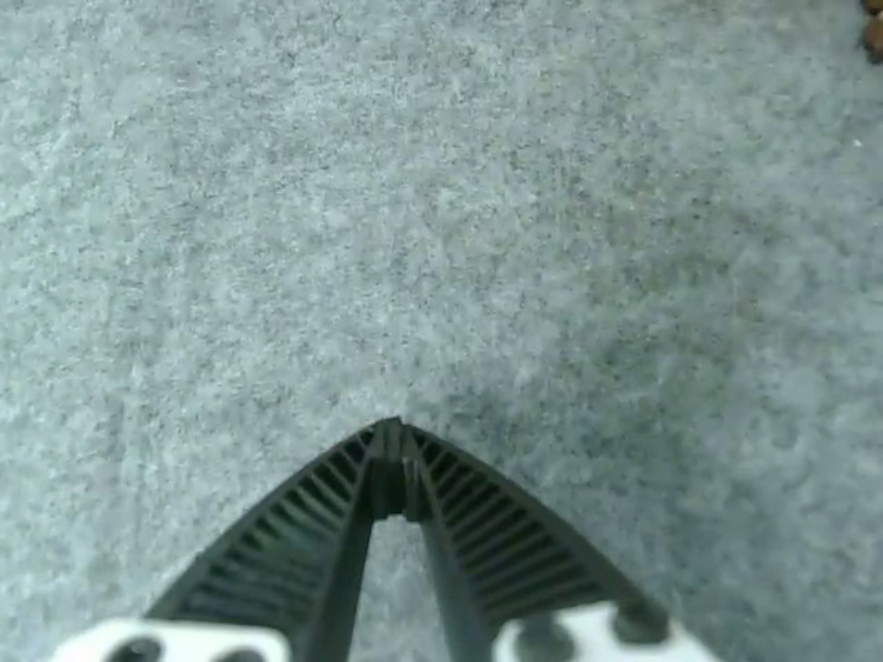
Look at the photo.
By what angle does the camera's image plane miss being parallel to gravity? ~69°
